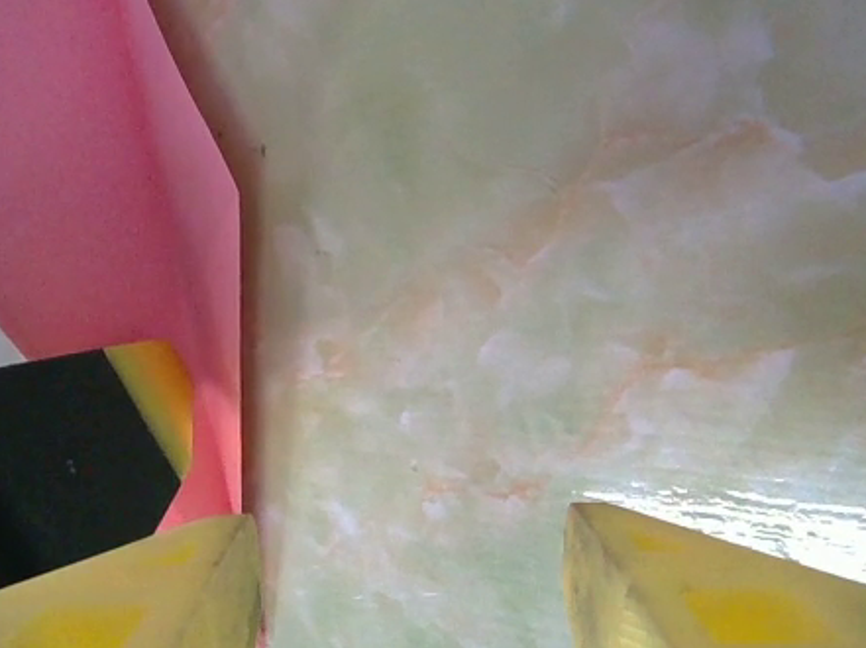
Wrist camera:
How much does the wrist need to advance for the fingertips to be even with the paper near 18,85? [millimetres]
The paper near 18,85: 129 millimetres.
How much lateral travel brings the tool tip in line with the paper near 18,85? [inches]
Something like 4.0 inches left.
